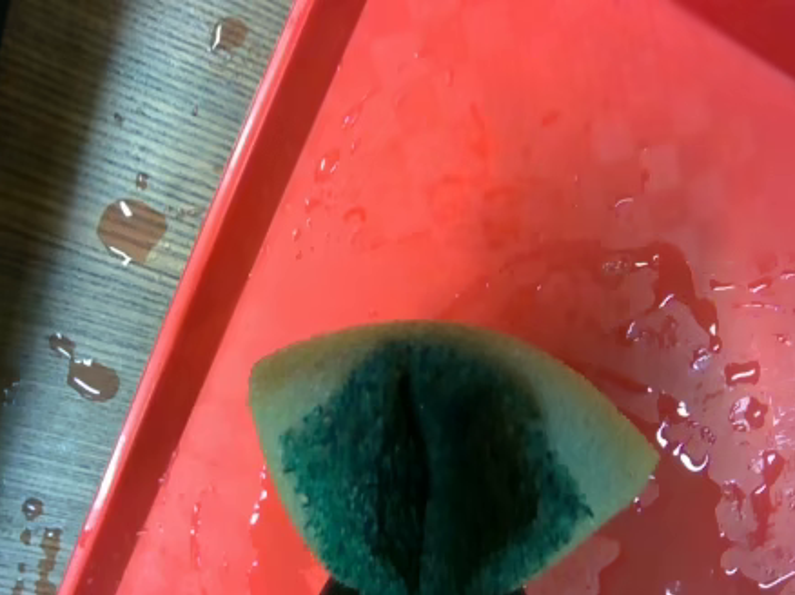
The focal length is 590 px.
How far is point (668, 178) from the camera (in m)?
0.172
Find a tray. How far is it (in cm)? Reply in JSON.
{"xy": [674, 187], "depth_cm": 17.3}
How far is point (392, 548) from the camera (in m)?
0.069
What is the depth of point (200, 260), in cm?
14.5
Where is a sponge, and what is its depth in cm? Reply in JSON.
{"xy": [456, 459], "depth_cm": 7.4}
